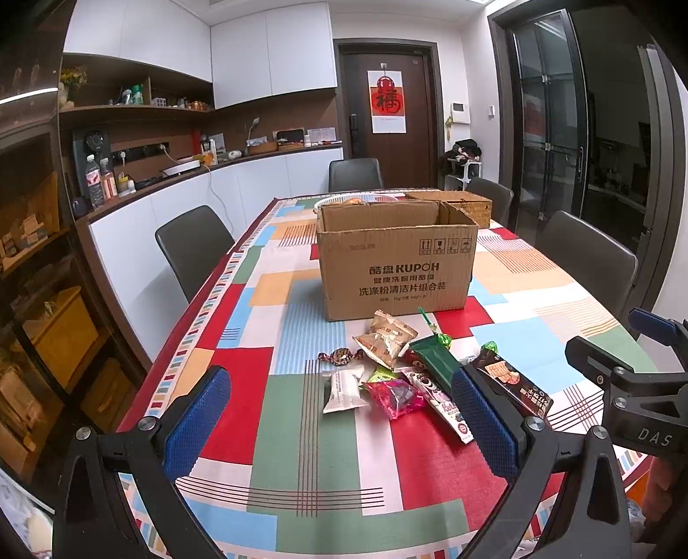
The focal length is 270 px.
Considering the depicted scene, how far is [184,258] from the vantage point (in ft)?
2.738

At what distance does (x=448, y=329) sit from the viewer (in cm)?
38.3

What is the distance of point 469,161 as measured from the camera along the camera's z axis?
6.591ft

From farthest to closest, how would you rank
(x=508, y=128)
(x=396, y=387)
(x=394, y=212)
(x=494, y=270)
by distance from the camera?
1. (x=508, y=128)
2. (x=494, y=270)
3. (x=394, y=212)
4. (x=396, y=387)

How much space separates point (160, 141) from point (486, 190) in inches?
82.96

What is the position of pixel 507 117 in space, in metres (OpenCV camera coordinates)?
(1.257, -1.266, 1.496)

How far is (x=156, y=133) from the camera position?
1.375 meters

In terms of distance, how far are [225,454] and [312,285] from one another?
14.24 inches

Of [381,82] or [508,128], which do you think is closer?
[508,128]

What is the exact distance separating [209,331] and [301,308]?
0.562 feet

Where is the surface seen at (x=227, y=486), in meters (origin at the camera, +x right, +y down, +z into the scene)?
(-0.118, 0.209, 0.192)

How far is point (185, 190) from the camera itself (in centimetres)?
124.0

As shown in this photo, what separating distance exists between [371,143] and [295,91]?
94.7 cm

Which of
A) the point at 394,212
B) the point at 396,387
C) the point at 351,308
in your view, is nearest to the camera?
the point at 396,387

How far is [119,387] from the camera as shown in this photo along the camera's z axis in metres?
0.840

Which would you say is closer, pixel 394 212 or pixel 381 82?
pixel 394 212

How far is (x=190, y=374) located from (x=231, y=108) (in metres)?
2.344

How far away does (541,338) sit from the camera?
335 millimetres

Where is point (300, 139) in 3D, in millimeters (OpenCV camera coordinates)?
(-379, -1238, 2103)

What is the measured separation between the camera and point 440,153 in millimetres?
2264

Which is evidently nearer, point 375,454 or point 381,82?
point 375,454

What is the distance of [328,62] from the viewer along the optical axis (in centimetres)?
158.4

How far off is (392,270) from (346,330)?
11.5 cm
